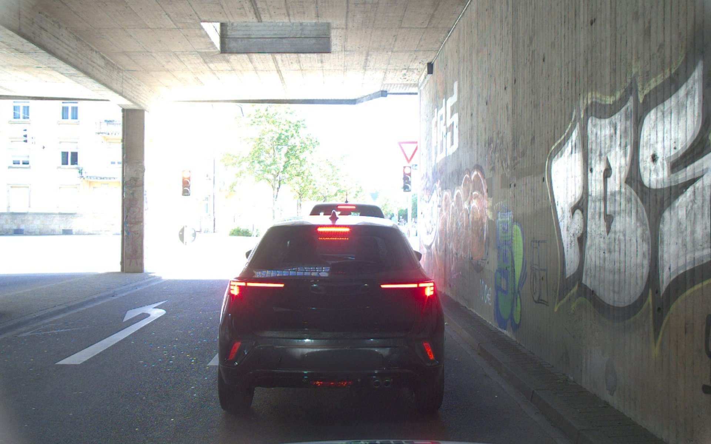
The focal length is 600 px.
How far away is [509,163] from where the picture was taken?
7.69 m

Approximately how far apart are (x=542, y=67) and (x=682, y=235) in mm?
3139

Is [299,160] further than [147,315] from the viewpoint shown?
Yes

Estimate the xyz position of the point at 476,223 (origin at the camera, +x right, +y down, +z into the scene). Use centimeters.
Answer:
(183, 8, 950)

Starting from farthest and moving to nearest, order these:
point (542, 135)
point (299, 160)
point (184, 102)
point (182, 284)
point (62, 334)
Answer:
point (299, 160), point (184, 102), point (182, 284), point (62, 334), point (542, 135)

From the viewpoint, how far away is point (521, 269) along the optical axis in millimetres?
7229

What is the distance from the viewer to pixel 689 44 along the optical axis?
380 centimetres

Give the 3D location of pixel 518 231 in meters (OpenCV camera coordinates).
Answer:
(1.91, 0.15, 7.29)

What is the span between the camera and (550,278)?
20.6 ft

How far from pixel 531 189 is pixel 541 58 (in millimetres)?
1388

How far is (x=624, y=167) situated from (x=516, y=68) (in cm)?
311

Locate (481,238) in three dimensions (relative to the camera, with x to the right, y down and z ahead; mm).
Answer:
(1835, 291, 9117)

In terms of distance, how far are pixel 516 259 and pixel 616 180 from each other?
2747mm

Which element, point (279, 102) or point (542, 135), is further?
point (279, 102)

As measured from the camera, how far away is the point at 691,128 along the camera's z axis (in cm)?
376

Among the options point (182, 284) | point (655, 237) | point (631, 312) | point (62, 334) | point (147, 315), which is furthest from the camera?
point (182, 284)

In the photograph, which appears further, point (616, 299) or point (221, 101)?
point (221, 101)

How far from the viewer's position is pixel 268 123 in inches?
2156

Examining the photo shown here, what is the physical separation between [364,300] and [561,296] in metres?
2.54

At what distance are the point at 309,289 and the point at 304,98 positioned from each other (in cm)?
1357

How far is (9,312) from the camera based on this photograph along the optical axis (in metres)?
8.85

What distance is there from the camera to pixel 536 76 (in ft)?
21.7

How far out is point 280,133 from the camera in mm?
55442
